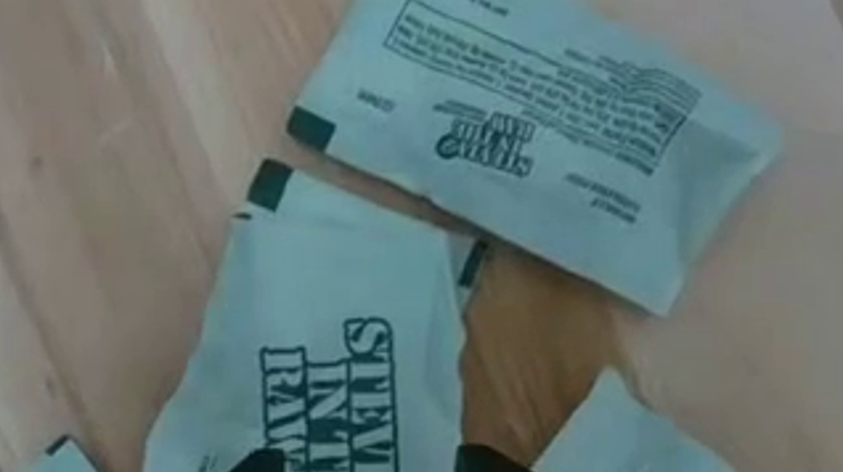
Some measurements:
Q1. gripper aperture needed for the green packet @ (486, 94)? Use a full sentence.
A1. Width-wise, the green packet @ (486, 94) comes in at 3.3 centimeters.

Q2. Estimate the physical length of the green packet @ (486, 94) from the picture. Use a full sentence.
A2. Measured along its longest side, the green packet @ (486, 94) is about 5.8 centimeters.

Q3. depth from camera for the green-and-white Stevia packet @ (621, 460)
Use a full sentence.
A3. In camera coordinates, the green-and-white Stevia packet @ (621, 460) has a depth of 11.6 centimeters.

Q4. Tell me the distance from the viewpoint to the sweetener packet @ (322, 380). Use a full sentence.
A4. The sweetener packet @ (322, 380) has a depth from the camera of 11.6 centimeters.

